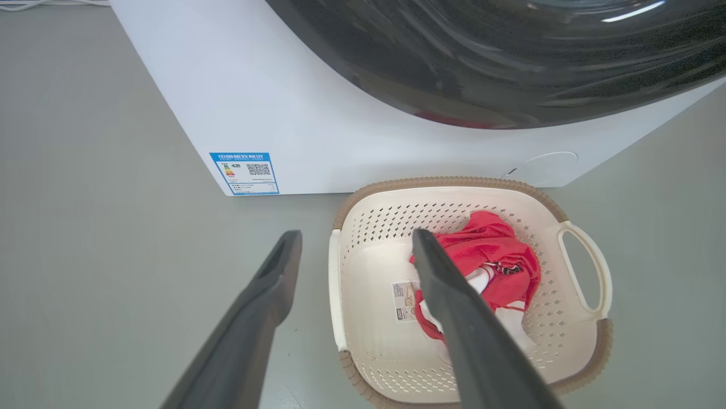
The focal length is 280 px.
Prompt: What's farther from the viewpoint: the spot at (x=573, y=55) or the basket at (x=368, y=284)? Format: JSON
Response: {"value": "basket at (x=368, y=284)"}

Prompt: From where this photo was taken, how far away is the spot at (x=228, y=259), in cm? Format: JSON
Response: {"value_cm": 41.0}

Prompt: How far would I have to move to get from the basket at (x=368, y=284) to the spot at (x=573, y=55) in a straight line, in cm? Format: JSON
Response: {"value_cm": 35.2}

Prompt: So how far away from us is the spot at (x=139, y=175) in this picture, in cm? Format: JSON
Response: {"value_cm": 44.9}

Prompt: the camera and the spot at (x=157, y=333) less than 10 centimeters apart? Format: JSON
Response: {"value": false}

Prompt: How far do you reckon the spot at (x=157, y=333) is from the spot at (x=377, y=240), in cm? Format: JSON
Response: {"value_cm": 32.6}

Prompt: The spot at (x=228, y=259) and the spot at (x=139, y=175): distance, in cm? Format: JSON
Response: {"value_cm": 21.8}

Prompt: Is the separation between the spot at (x=625, y=382) and the camera under 30 centimeters? Format: JSON
Response: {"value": false}

